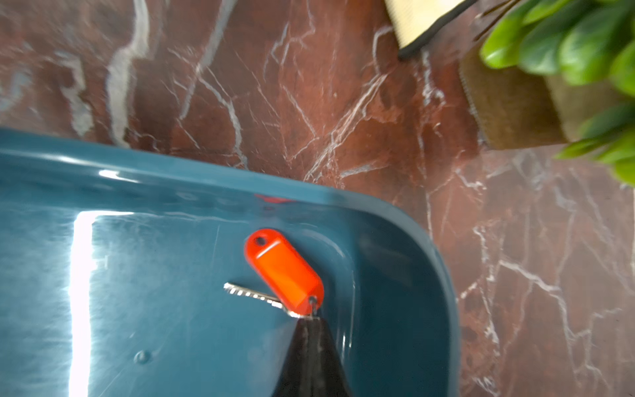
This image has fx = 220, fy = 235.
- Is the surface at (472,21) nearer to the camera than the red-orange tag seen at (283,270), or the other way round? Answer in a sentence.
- In the comparison between the red-orange tag seen at (283,270) and the surface at (472,21), the closer to the camera is the red-orange tag seen at (283,270).
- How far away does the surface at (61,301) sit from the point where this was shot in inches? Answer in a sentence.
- The camera sees the surface at (61,301) at a depth of 3.8 inches.
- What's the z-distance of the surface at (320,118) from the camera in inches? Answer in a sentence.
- The distance from the camera to the surface at (320,118) comes out to 5.6 inches.
